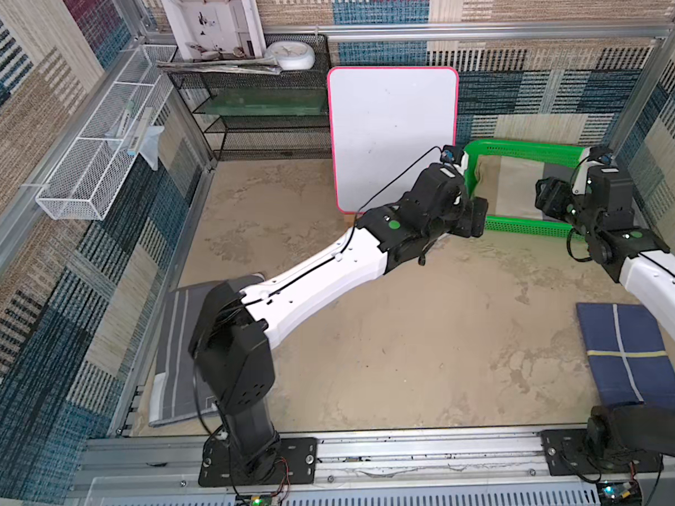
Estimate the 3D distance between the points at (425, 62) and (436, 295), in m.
0.56
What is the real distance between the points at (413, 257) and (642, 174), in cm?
85.1
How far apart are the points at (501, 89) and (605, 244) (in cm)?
61.8
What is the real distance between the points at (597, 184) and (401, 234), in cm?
31.6
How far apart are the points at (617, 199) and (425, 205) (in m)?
0.29
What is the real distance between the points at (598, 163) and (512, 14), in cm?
42.5
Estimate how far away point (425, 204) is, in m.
0.59
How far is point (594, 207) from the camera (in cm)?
65.4
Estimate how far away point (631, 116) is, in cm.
114.4
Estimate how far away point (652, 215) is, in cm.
109.2
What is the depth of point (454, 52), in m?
1.03
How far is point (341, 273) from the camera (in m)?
0.51
